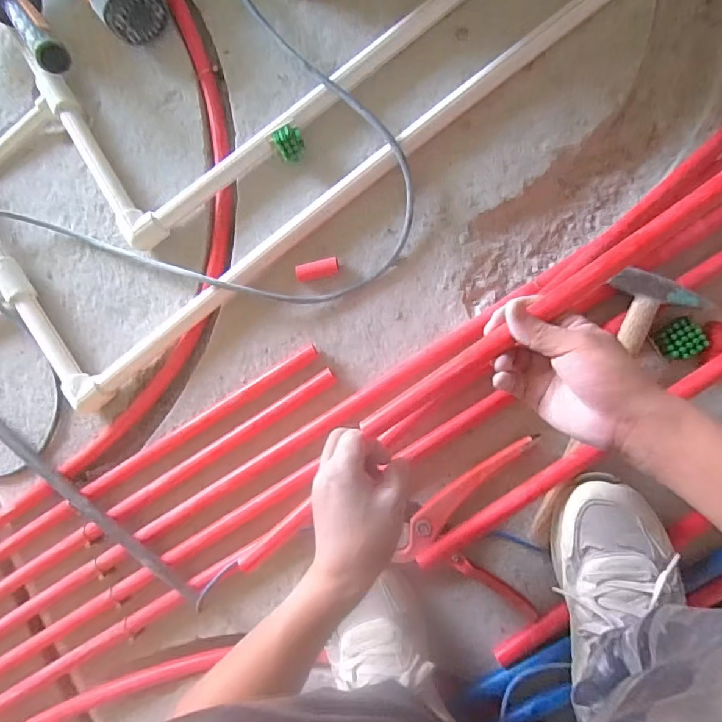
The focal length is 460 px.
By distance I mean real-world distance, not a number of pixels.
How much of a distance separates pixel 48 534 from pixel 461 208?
0.68 metres

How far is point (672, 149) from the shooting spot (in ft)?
1.77

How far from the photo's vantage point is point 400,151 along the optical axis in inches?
21.18

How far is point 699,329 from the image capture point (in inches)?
19.07

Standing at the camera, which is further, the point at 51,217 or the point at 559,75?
the point at 51,217

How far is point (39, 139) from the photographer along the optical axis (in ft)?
2.15

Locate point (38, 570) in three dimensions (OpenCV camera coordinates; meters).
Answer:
(-0.434, 0.282, 0.620)

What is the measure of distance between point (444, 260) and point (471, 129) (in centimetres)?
16.0

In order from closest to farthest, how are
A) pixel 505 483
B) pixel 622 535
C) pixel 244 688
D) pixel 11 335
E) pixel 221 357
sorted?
pixel 244 688, pixel 622 535, pixel 505 483, pixel 221 357, pixel 11 335

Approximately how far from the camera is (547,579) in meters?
0.52

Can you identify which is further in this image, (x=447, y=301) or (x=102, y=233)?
(x=102, y=233)

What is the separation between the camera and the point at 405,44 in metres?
0.57

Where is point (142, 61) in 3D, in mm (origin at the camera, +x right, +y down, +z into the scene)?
(-301, -411, 635)

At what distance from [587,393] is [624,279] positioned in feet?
0.62

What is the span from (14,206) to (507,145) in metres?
0.67

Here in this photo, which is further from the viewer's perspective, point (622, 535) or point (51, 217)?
point (51, 217)

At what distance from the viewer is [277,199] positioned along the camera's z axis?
1.932 ft

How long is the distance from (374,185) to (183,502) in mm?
454

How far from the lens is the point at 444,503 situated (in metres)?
0.52

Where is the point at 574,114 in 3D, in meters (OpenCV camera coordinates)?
(0.246, -0.283, 0.530)

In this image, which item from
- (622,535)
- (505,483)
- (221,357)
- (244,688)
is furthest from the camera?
(221,357)

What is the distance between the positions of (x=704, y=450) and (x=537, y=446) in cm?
20.7

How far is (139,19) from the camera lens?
58.9 cm
